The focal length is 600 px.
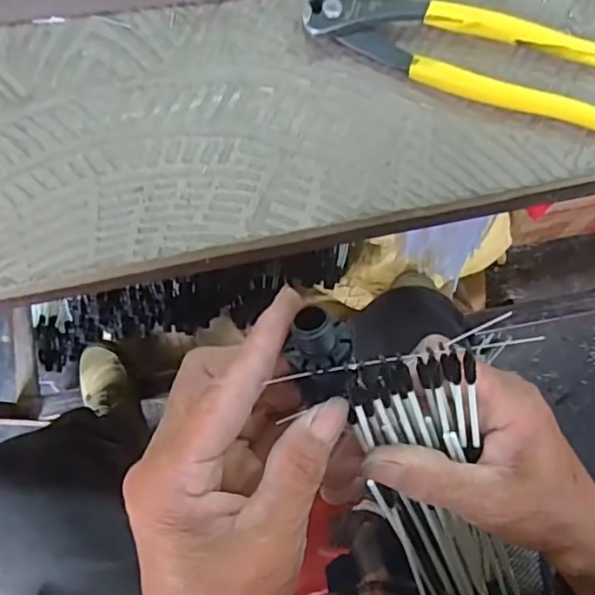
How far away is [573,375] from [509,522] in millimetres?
929

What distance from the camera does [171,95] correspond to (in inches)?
13.03

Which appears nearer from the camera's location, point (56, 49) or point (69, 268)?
point (69, 268)

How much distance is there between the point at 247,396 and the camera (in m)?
0.199

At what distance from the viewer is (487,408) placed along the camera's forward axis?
0.738 feet

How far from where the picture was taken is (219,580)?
0.613ft

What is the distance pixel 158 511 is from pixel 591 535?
17.6cm

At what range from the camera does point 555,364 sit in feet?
3.448

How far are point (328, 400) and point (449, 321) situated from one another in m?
0.327

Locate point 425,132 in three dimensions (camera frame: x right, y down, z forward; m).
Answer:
(0.067, -0.085, 0.313)

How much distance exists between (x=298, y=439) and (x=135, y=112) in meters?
0.210

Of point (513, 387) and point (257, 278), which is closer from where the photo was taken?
point (513, 387)

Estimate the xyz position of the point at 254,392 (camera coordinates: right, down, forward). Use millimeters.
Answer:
(-14, 32, 202)

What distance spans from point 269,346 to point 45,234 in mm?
171

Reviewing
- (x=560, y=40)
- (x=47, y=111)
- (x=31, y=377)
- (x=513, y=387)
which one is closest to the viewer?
(x=513, y=387)

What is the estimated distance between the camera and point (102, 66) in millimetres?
342

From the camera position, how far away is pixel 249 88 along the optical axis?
1.079 feet

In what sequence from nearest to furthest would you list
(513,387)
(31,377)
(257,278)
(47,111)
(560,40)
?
1. (513,387)
2. (560,40)
3. (47,111)
4. (257,278)
5. (31,377)

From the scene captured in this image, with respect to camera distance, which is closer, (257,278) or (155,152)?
(155,152)

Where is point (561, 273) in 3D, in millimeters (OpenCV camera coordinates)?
(512, -47, 1122)

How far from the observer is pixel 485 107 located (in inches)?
12.37

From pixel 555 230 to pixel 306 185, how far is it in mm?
913

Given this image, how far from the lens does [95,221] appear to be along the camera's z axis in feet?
1.042
